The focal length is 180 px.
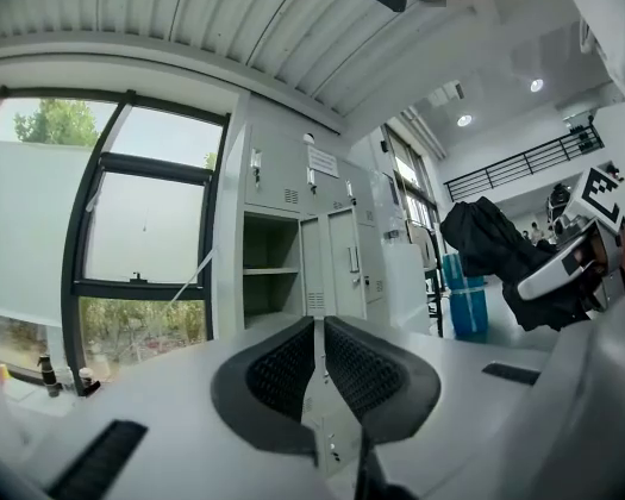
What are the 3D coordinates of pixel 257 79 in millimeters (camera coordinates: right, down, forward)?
(-490, -1464, 1123)

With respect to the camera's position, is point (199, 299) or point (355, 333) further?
point (199, 299)

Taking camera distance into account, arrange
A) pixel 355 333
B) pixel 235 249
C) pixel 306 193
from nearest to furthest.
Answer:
1. pixel 355 333
2. pixel 235 249
3. pixel 306 193

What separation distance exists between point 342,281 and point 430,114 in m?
6.47

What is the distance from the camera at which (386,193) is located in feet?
4.90

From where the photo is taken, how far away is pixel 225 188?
858mm

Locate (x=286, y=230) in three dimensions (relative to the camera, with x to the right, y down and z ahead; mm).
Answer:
(-133, -98, 897)

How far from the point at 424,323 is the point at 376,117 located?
2.08 m

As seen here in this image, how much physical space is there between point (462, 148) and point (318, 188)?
24.552 feet

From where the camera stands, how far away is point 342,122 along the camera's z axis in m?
1.81

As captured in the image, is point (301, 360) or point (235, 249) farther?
point (235, 249)

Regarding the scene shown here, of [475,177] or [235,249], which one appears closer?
[235,249]

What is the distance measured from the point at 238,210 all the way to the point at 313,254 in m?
0.34

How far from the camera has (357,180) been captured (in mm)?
1107

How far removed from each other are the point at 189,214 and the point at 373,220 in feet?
4.09

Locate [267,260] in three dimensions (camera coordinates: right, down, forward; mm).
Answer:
(-273, 63, 1074)

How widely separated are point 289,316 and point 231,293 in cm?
32.3

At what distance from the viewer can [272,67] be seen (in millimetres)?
1129

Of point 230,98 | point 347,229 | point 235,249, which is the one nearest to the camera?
point 235,249

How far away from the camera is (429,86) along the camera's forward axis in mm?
1095

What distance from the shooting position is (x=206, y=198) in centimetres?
115.2

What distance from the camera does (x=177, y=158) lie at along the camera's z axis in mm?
1073

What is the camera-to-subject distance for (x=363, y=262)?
0.99 meters
